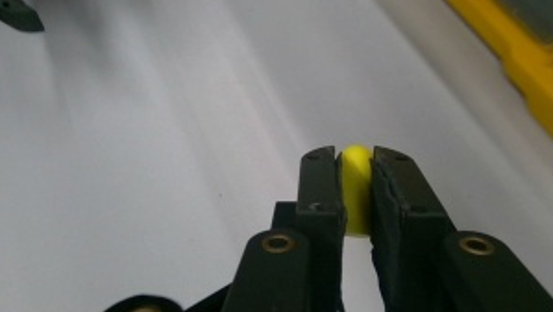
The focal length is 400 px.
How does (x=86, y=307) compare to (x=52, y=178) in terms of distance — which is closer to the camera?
(x=86, y=307)

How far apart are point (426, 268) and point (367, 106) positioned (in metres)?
0.170

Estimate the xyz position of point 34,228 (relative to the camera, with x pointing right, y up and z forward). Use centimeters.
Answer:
(-13.6, -4.1, 24.1)

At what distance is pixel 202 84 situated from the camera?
0.260m

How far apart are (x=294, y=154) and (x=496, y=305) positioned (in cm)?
17.8

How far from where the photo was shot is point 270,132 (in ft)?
0.777

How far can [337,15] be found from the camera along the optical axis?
0.263m

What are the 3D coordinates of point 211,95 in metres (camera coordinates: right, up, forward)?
(-0.040, 0.038, 0.255)

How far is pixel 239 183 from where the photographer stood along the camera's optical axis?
22.7 cm

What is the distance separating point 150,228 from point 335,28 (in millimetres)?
165

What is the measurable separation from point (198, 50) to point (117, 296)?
0.156m

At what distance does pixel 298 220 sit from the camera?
74mm

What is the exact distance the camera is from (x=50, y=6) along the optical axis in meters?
0.314

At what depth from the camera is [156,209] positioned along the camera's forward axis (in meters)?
0.231

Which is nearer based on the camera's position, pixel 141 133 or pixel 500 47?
pixel 500 47

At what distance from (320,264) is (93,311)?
0.597 feet

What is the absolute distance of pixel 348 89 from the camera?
0.238 m

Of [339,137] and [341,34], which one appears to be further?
[341,34]

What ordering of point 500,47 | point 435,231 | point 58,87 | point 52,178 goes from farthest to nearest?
point 58,87, point 52,178, point 500,47, point 435,231

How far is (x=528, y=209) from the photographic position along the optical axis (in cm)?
19.1

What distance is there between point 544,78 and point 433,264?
0.173m

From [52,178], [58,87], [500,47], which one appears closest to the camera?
[500,47]

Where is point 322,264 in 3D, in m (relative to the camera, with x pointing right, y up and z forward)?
(0.009, -0.020, 0.074)
